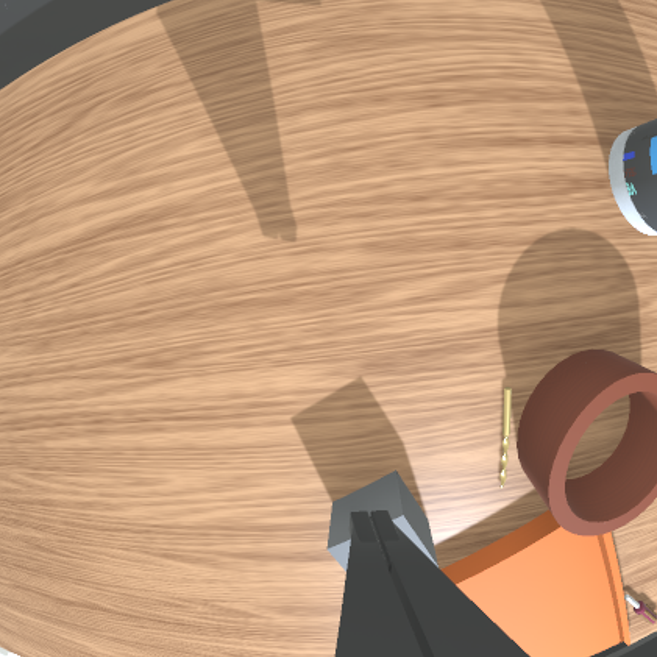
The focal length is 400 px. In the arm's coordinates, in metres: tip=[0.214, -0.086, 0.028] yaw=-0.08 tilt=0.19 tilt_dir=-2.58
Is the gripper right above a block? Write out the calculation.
Block: at (379, 498)
Where the gripper would land: (365, 433)
Error right in the image ≈ 0.010 m
Error up in the image ≈ -0.029 m
Image right, in the arm's axes = (cos(yaw), sin(yaw)) = (cos(-0.08), sin(-0.08)) = (0.997, -0.080)
Image up, in the arm's axes = (-sin(yaw), cos(yaw)) = (0.080, 0.997)
Move = error right × image right + error up × image up = 0.010 × (0.997, -0.080) + (-0.029) × (0.080, 0.997) = (0.008, -0.030) m
New position = tip + move = (0.214, -0.086) + (0.008, -0.030) = (0.222, -0.116) m
Length of the move = √(0.008² + (-0.030)²) = 0.031 m
Lined up (within 0.02 m)? 0.031 ≥ 0.02, so no
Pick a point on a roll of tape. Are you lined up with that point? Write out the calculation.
Roll of tape: at (631, 461)
Where the gripper would land: (365, 433)
Error right in the image ≈ 0.172 m
Error up in the image ≈ -0.010 m
Image right, in the arm's axes = (cos(yaw), sin(yaw)) = (cos(-0.08), sin(-0.08)) = (0.997, -0.080)
Image up, in the arm's axes = (-sin(yaw), cos(yaw)) = (0.080, 0.997)
Move = error right × image right + error up × image up = 0.172 × (0.997, -0.080) + (-0.010) × (0.080, 0.997) = (0.171, -0.024) m
New position = tip + move = (0.214, -0.086) + (0.171, -0.024) = (0.385, -0.110) m
Length of the move = √(0.171² + (-0.024)²) = 0.173 m
Lined up (within 0.02 m)? 0.173 ≥ 0.02, so no
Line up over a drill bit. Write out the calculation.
Drill bit: at (506, 431)
Where the gripper would land: (365, 433)
Error right in the image ≈ 0.082 m
Error up in the image ≈ 0.006 m
Image right, in the arm's axes = (cos(yaw), sin(yaw)) = (cos(-0.08), sin(-0.08)) = (0.997, -0.080)
Image up, in the arm's axes = (-sin(yaw), cos(yaw)) = (0.080, 0.997)
Move = error right × image right + error up × image up = 0.082 × (0.997, -0.080) + 0.006 × (0.080, 0.997) = (0.082, -0.001) m
New position = tip + move = (0.214, -0.086) + (0.082, -0.001) = (0.296, -0.087) m
Length of the move = √(0.082² + (-0.001)²) = 0.082 m
Already lined up (within 0.02 m)? 0.082 ≥ 0.02, so no
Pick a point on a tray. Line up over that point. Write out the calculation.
Tray: at (548, 592)
Where the gripper would land: (365, 433)
Error right in the image ≈ 0.160 m
Error up in the image ≈ -0.136 m
Image right, in the arm's axes = (cos(yaw), sin(yaw)) = (cos(-0.08), sin(-0.08)) = (0.997, -0.080)
Image up, in the arm's axes = (-sin(yaw), cos(yaw)) = (0.080, 0.997)
Move = error right × image right + error up × image up = 0.160 × (0.997, -0.080) + (-0.136) × (0.080, 0.997) = (0.149, -0.148) m
New position = tip + move = (0.214, -0.086) + (0.149, -0.148) = (0.363, -0.234) m
Length of the move = √(0.149² + (-0.148)²) = 0.210 m
Already lined up (within 0.02 m)? 0.210 ≥ 0.02, so no
